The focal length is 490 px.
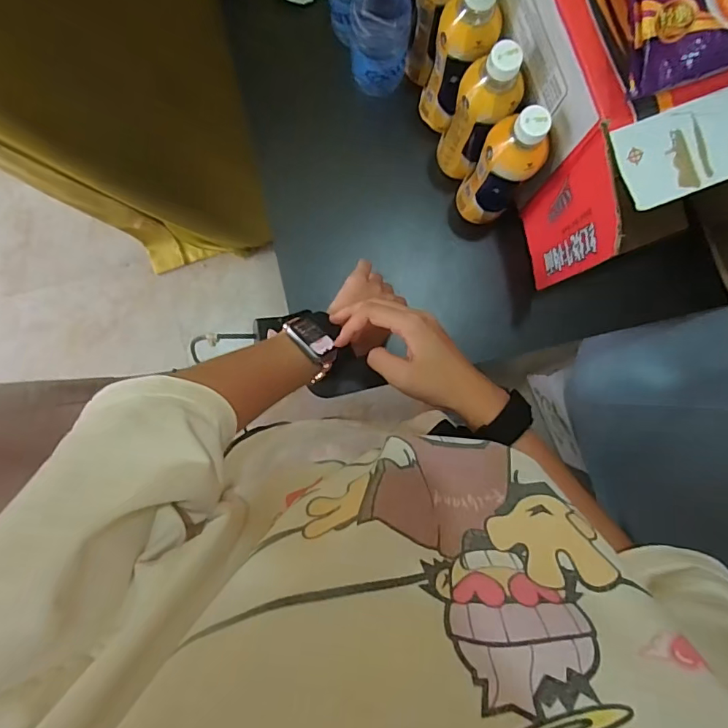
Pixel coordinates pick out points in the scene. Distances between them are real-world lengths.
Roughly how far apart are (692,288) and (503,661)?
0.648 meters

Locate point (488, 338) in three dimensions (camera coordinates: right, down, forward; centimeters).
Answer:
(17.1, -3.6, 67.8)

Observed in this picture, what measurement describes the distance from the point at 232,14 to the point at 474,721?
2.685 ft

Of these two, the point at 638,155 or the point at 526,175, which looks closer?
the point at 638,155

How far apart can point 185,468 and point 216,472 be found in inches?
1.51

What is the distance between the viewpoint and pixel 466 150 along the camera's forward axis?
609mm

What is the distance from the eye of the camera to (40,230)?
1390 mm

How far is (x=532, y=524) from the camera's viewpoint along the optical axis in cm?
27.6

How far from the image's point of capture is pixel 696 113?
1.336ft

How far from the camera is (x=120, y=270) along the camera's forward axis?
137.6cm

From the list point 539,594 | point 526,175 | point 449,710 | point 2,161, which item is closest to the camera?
point 449,710

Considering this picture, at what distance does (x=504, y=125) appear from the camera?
0.488 m

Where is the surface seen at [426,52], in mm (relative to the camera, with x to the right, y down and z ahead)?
(75, -376, 590)

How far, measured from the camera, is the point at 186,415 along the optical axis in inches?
11.99

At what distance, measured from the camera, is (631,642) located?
0.219 m

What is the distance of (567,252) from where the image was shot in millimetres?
531

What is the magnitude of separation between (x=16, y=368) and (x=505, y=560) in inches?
59.28

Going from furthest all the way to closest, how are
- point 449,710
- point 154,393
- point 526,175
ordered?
point 526,175
point 154,393
point 449,710

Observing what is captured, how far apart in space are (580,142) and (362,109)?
1.107ft

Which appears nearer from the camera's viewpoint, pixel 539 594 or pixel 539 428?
pixel 539 594

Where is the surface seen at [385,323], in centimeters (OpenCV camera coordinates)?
(1.8, -3.3, 40.7)

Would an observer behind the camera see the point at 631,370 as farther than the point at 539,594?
Yes

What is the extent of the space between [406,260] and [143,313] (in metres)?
0.977
